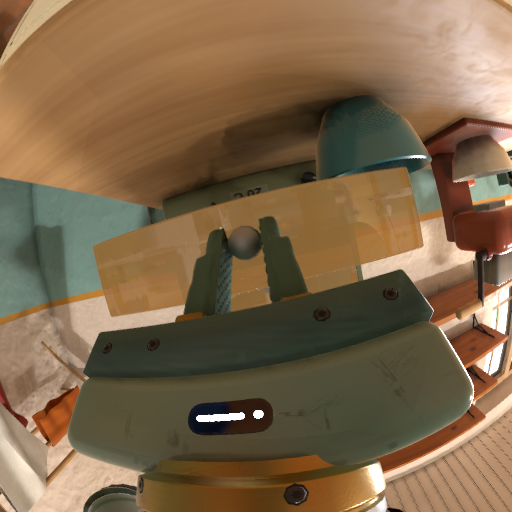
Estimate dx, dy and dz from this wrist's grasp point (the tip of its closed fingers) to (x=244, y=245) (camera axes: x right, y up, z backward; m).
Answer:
(0.001, -0.007, 0.018)

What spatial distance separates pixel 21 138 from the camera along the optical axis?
83mm

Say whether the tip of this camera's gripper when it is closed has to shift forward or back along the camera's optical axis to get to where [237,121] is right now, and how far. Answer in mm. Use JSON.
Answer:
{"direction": "forward", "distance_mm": 30}

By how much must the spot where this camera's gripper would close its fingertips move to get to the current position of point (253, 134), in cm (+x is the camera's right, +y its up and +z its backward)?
(0.5, 11.1, -6.4)

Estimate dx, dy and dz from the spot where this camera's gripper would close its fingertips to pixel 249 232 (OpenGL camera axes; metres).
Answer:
(0.003, 0.001, 0.017)

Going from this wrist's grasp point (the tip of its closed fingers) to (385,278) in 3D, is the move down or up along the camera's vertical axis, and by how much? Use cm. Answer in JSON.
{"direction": "down", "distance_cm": 2.0}

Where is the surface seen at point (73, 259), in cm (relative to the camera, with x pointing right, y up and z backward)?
(-70.4, -1.4, -70.8)

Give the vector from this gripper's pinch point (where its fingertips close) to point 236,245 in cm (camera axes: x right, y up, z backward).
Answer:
(-0.4, -0.7, 1.7)

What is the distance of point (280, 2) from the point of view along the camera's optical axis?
6.1cm

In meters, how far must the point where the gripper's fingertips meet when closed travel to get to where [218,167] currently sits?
0.181

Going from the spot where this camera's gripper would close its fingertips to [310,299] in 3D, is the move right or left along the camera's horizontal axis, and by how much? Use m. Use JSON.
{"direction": "right", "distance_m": 0.023}

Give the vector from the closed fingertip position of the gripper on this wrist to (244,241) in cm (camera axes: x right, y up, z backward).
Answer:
(0.1, -0.5, 1.8)

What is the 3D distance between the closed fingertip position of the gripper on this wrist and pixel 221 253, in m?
0.032

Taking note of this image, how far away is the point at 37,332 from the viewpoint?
62.8 cm

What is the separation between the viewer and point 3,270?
1.701 ft

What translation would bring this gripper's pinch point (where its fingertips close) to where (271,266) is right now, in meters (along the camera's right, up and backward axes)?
(0.014, -0.018, 0.049)

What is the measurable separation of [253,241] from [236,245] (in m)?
0.010

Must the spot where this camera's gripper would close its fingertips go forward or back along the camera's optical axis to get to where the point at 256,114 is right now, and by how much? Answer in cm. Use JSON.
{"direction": "forward", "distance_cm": 2.4}

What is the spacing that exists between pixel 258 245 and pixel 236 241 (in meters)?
0.013

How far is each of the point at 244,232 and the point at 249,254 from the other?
1.3cm
